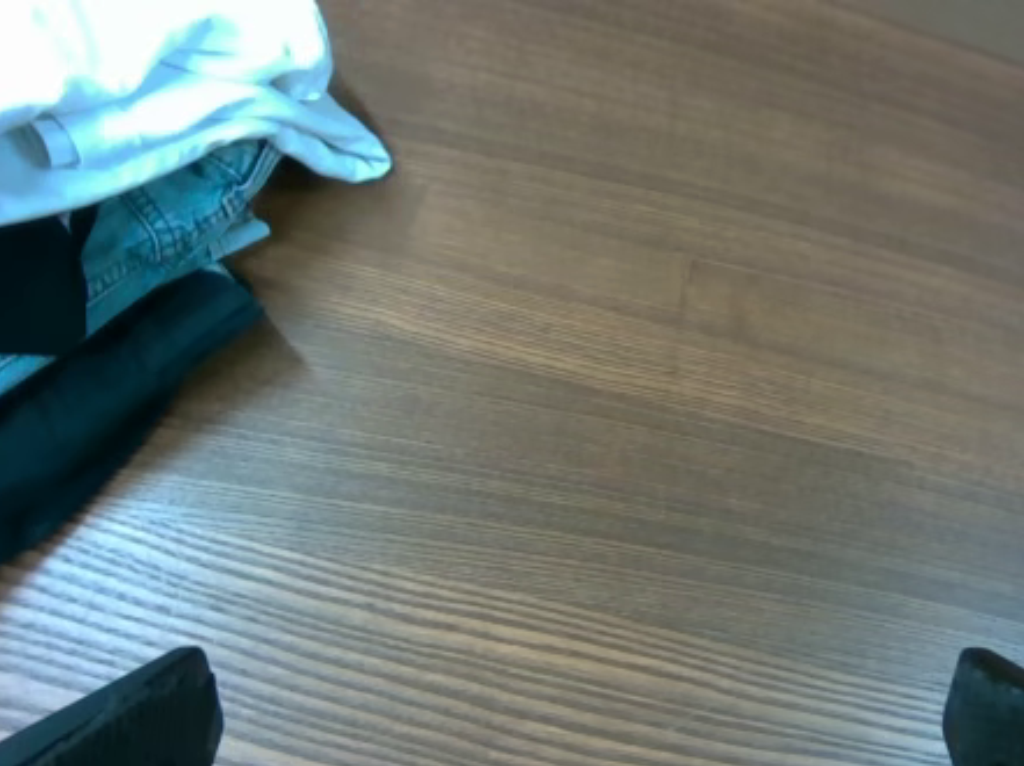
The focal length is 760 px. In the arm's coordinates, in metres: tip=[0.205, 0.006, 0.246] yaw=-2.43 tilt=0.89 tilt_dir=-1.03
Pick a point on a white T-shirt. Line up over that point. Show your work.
White T-shirt: at (149, 94)
Where the gripper would land: (461, 730)
Error right in the image ~ -0.148 m
Error up in the image ~ 0.234 m
Image right, in the arm's axes = (cos(yaw), sin(yaw)) = (cos(-2.43), sin(-2.43)) = (-0.757, -0.653)
Image up, in the arm's axes = (-sin(yaw), cos(yaw)) = (0.653, -0.757)
Move = error right * image right + error up * image up = -0.148 * (-0.757, -0.653) + 0.234 * (0.653, -0.757) = (0.265, -0.080) m
New position = tip + move = (0.205, 0.006) + (0.265, -0.080) = (0.470, -0.074) m
Distance to move = sqrt(0.265**2 + (-0.080)**2) = 0.277 m
Lined up before the move (within 0.02 m)? 0.277 >= 0.02, so no
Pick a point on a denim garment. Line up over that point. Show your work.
Denim garment: at (159, 233)
Where the gripper would land: (461, 730)
Error right in the image ~ -0.150 m
Error up in the image ~ 0.198 m
Image right, in the arm's axes = (cos(yaw), sin(yaw)) = (cos(-2.43), sin(-2.43)) = (-0.757, -0.653)
Image up, in the arm's axes = (-sin(yaw), cos(yaw)) = (0.653, -0.757)
Move = error right * image right + error up * image up = -0.150 * (-0.757, -0.653) + 0.198 * (0.653, -0.757) = (0.243, -0.052) m
New position = tip + move = (0.205, 0.006) + (0.243, -0.052) = (0.448, -0.046) m
Distance to move = sqrt(0.243**2 + (-0.052)**2) = 0.249 m
Lined up before the move (within 0.02 m)? 0.249 >= 0.02, so no
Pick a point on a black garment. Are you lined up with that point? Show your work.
Black garment: at (5, 442)
Where the gripper would land: (461, 730)
Error right in the image ~ -0.194 m
Error up in the image ~ 0.105 m
Image right, in the arm's axes = (cos(yaw), sin(yaw)) = (cos(-2.43), sin(-2.43)) = (-0.757, -0.653)
Image up, in the arm's axes = (-sin(yaw), cos(yaw)) = (0.653, -0.757)
Move = error right * image right + error up * image up = -0.194 * (-0.757, -0.653) + 0.105 * (0.653, -0.757) = (0.215, 0.047) m
New position = tip + move = (0.205, 0.006) + (0.215, 0.047) = (0.420, 0.053) m
Distance to move = sqrt(0.215**2 + 0.047**2) = 0.220 m
Lined up (within 0.02 m)? 0.220 >= 0.02, so no
